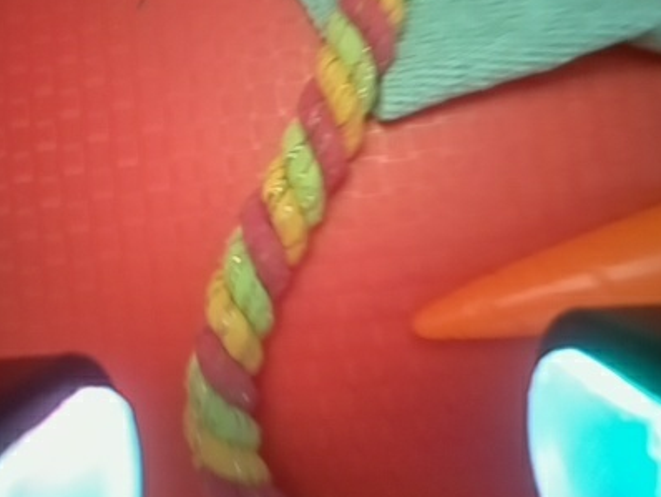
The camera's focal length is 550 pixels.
Q1. Please tell me the depth of point (577,88) as seen from the camera. Reply in plain English.
A1. Approximately 14.0 centimetres.

Q2. Please tell me the depth of point (274,358) as seen from the camera. Reply in plain English.
A2. Approximately 14.7 centimetres.

Q3. Please tell me the depth of point (233,236) as seen from the camera. Reply in plain English.
A3. Approximately 13.7 centimetres.

Q4. Please tell me the depth of point (220,92) as seen from the camera. Reply in plain English.
A4. Approximately 14.8 centimetres.

Q5. Please tell me the depth of point (112,150) as seen from the camera. Reply in plain English.
A5. Approximately 15.0 centimetres.

Q6. Please tell me the depth of point (377,105) as seen from the camera. Reply in plain English.
A6. Approximately 13.7 centimetres.

Q7. Say the depth of point (226,416). Reply in plain English.
A7. I'd say 13.6 centimetres.

